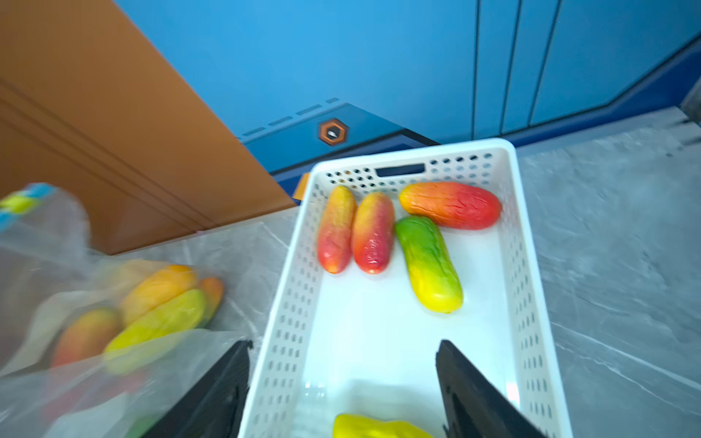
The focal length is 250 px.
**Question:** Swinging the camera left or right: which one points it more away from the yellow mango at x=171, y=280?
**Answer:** right

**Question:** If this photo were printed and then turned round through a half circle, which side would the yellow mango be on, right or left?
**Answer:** right

